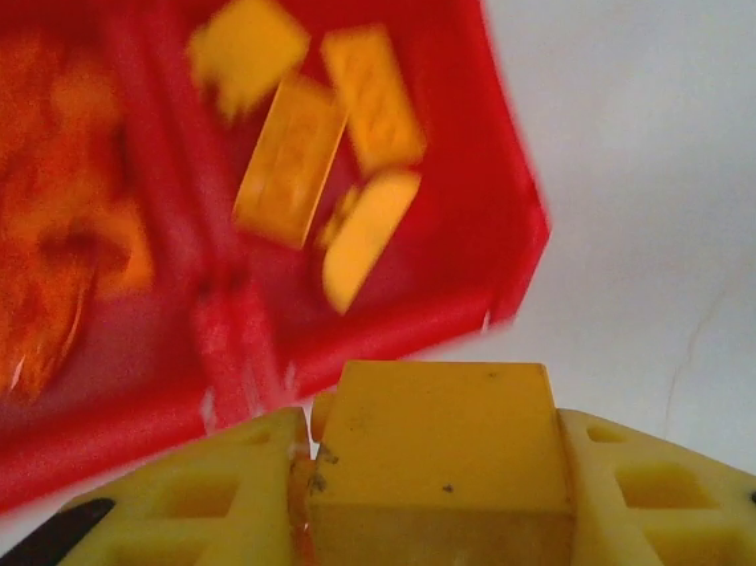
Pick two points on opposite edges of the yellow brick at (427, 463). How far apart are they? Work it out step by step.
Physical size ~ 3.8 cm
Edge pixels: (316, 463), (567, 463)
Apparent size = 567 - 316 = 251 px
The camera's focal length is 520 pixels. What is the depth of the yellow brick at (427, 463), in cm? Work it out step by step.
Depth = focal length * physical size / apparent size = 520 * 3.8 / 251 = 7.9 cm
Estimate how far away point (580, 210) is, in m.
0.304
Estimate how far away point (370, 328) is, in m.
0.209
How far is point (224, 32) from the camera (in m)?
0.204
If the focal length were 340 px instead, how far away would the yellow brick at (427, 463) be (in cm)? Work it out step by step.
Depth = focal length * physical size / apparent size = 340 * 3.8 / 251 = 5.1 cm
